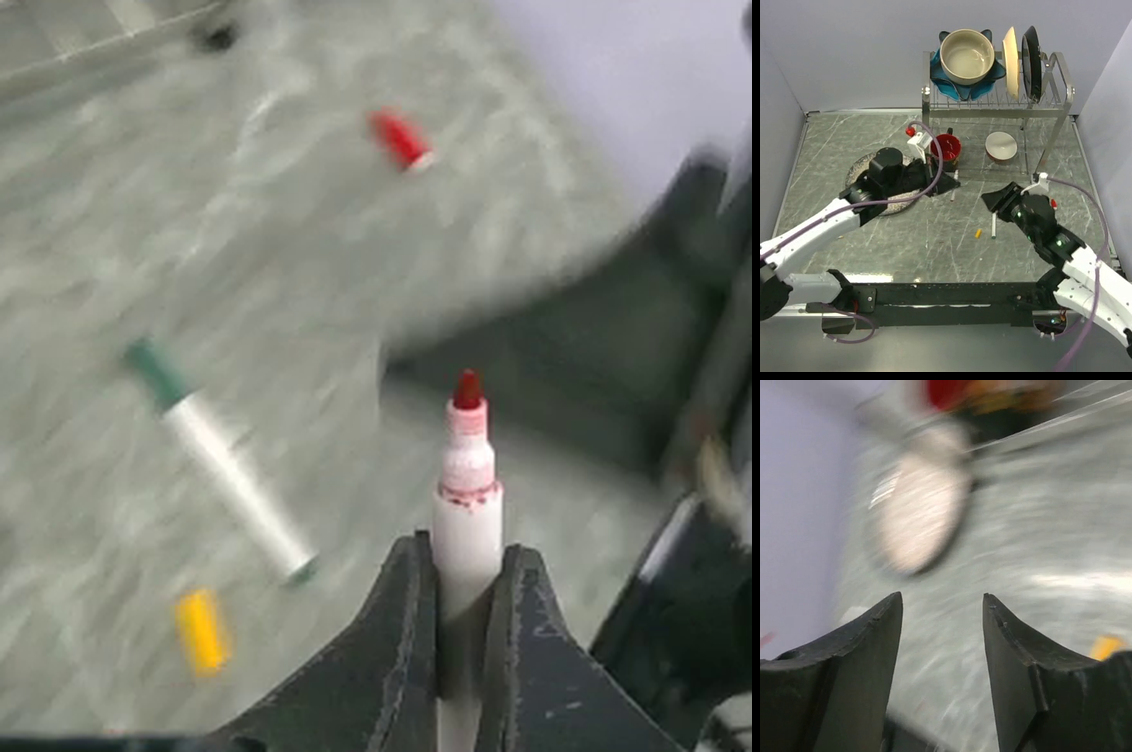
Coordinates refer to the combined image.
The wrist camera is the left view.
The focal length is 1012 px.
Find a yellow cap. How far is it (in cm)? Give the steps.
Position in the image: (199, 629)
Endpoints: (188, 593), (217, 674)
Apparent size = sqrt((217 - 188)^2 + (674 - 593)^2) = 86 px
Physical size ≈ 3.4 cm
Distance from the camera = focal length * physical size / apparent size = 1012 * 3.4 / 86 = 40.0 cm
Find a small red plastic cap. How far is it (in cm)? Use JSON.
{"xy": [400, 139], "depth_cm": 55.8}
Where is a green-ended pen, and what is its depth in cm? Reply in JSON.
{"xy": [227, 467], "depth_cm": 42.8}
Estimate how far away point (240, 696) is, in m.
0.407
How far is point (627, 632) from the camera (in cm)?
55.4
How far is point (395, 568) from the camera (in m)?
0.130
